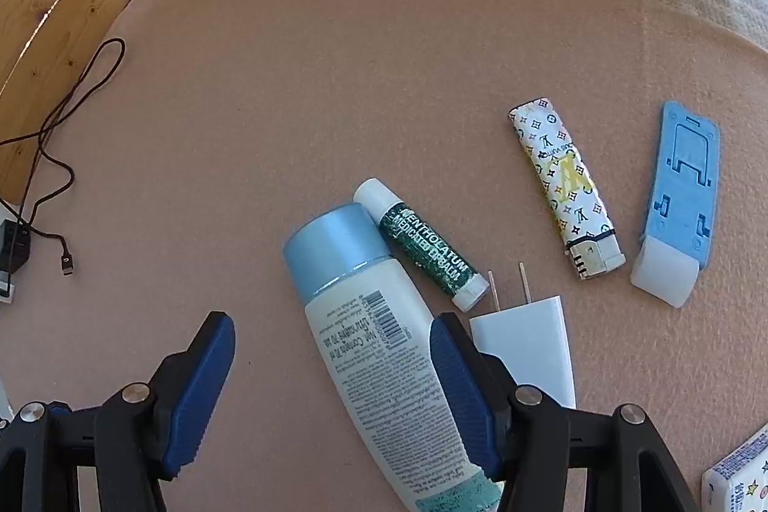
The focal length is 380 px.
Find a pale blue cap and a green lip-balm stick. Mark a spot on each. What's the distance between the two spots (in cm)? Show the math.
Pale blue cap: at (337, 251), depth ≈ 14.7 cm
Green lip-balm stick: at (431, 249), depth ≈ 14.6 cm
Difference across the image ≈ 3.7 cm
Depth difference = 14.7 − 14.6 = 0.1 cm
Total distance = √(difference across the image² + depth difference²) = √(3.7² + 0.1²) = 3.7 cm
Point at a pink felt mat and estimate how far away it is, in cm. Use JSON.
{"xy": [268, 114], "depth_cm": 22.3}
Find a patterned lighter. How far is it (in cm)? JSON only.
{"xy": [566, 194], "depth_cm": 13.3}
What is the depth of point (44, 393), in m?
0.258
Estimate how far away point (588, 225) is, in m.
0.126
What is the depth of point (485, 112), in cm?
16.7
